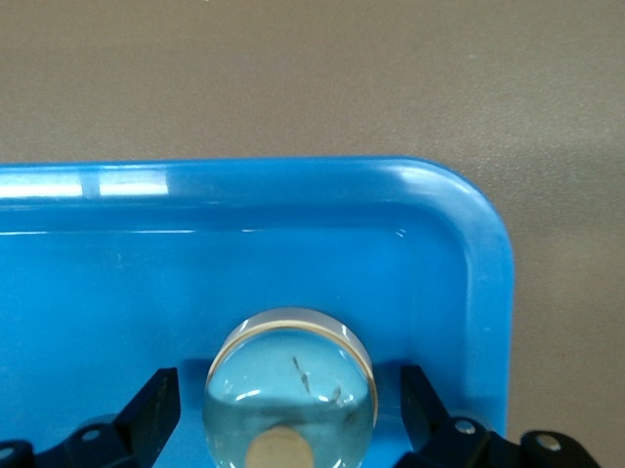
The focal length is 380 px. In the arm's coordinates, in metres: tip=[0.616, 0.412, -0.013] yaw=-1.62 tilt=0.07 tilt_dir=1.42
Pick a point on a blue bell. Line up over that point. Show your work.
Blue bell: at (290, 380)
Going straight down, the gripper lands at: (289, 372)
Error right in the image: about 0.007 m
Error up in the image: about 0.021 m (measured parallel to the ground, though from here the point appears below the landing spot)
Image right, in the arm's axes = (cos(yaw), sin(yaw)) = (cos(-1.62), sin(-1.62)) = (-0.049, -0.999)
Image up, in the arm's axes = (-sin(yaw), cos(yaw)) = (0.999, -0.049)
Move = error right * image right + error up * image up = 0.007 * (-0.049, -0.999) + 0.021 * (0.999, -0.049) = (0.021, -0.008) m
Target = tip + move = (0.616, 0.412) + (0.021, -0.008) = (0.637, 0.404) m
Distance to move = sqrt(0.021^2 + (-0.008)^2) = 0.022 m
Lined up before moving (within 0.02 m)? 0.022 >= 0.02, so no
